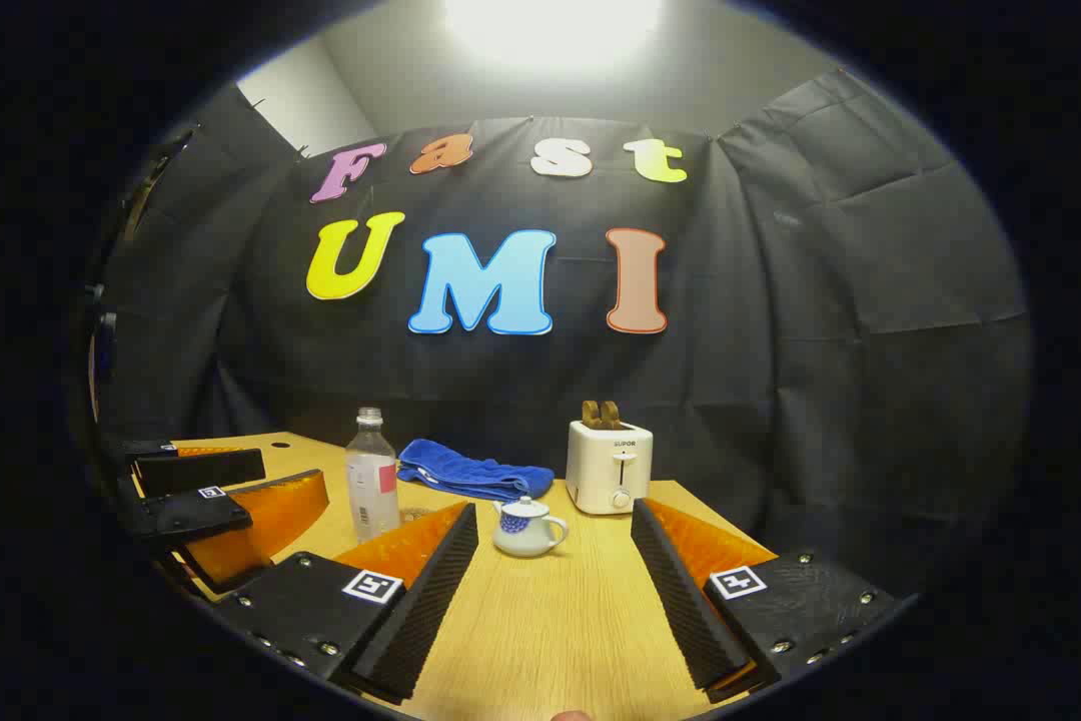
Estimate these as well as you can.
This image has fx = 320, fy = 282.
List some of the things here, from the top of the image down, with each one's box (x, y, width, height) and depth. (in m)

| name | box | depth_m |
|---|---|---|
| orange letter a | [409, 133, 64, 41] | 0.805 |
| yellow letter U | [306, 211, 99, 89] | 0.701 |
| brown letter I | [606, 228, 61, 105] | 0.743 |
| blue letter M | [408, 230, 148, 104] | 0.733 |
| clear plastic bottle | [346, 408, 53, 135] | 0.284 |
| white toaster | [566, 421, 87, 94] | 0.469 |
| blue towel | [398, 439, 156, 62] | 0.636 |
| white ceramic teapot | [492, 496, 76, 61] | 0.330 |

